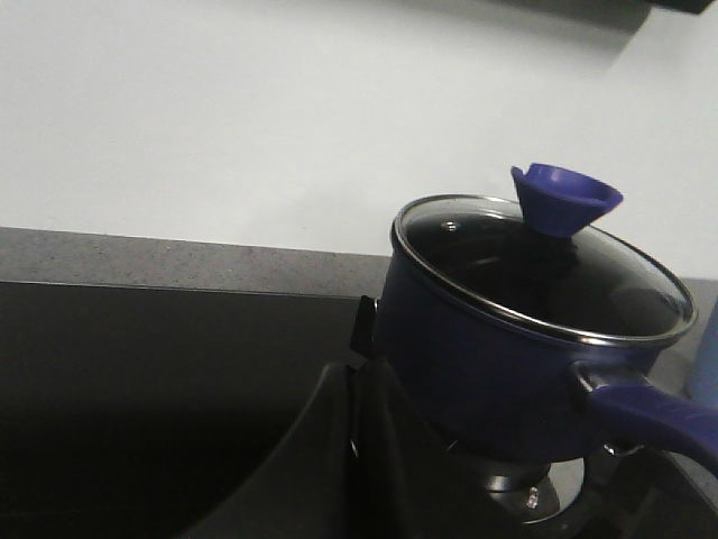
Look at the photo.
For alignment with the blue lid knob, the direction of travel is right.
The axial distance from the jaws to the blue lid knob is 0.18 m.
